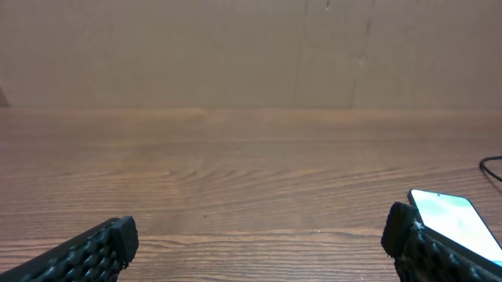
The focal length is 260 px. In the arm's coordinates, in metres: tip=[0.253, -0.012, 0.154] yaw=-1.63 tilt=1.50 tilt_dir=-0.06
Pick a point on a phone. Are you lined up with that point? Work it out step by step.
Phone: pixel (449, 214)
Spot straight below the gripper: below the image
Offset right in the image: about 0.262 m
Offset up in the image: about 0.168 m
Image right, in the arm's axes = (cos(yaw), sin(yaw)) = (cos(-1.63), sin(-1.63)) = (-0.059, -0.998)
Image up, in the arm's axes = (-sin(yaw), cos(yaw)) = (0.998, -0.059)
Move = offset right * image right + offset up * image up = 0.262 * (-0.059, -0.998) + 0.168 * (0.998, -0.059) = (0.152, -0.271) m
Target = tip + move = (0.253, -0.012) + (0.152, -0.271) = (0.405, -0.283) m
Distance to move = sqrt(0.152^2 + (-0.271)^2) = 0.311 m
Lined up (within 0.02 m)? 0.311 >= 0.02, so no
